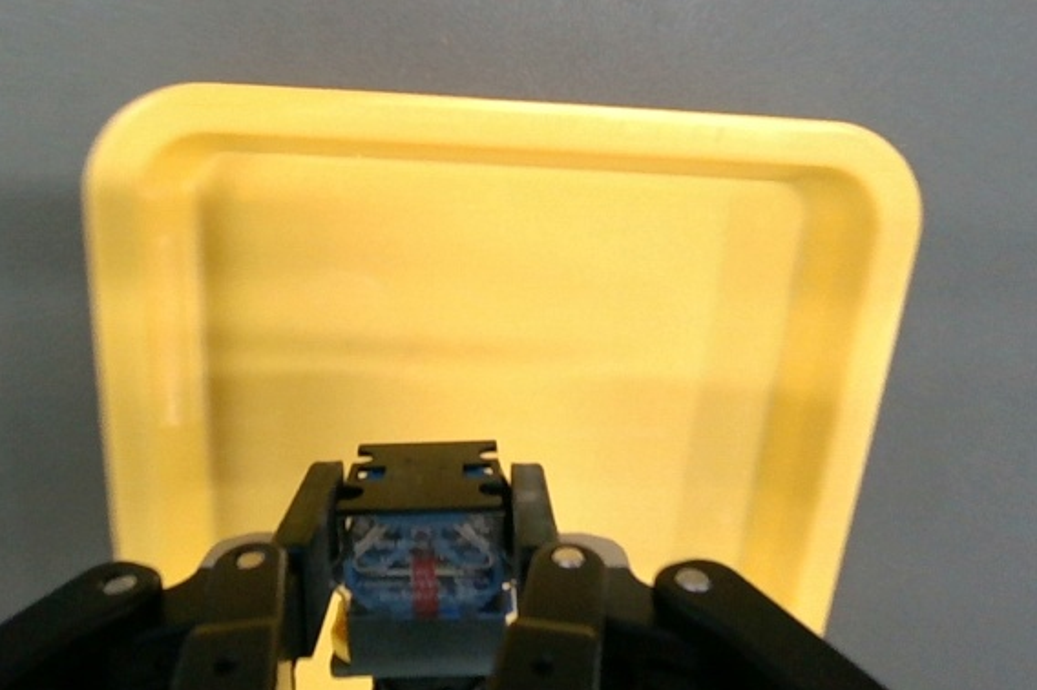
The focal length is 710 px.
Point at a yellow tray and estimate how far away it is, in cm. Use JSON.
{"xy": [645, 298], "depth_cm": 26.4}
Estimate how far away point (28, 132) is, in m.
0.237
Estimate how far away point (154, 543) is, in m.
0.250
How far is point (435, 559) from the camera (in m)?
0.138
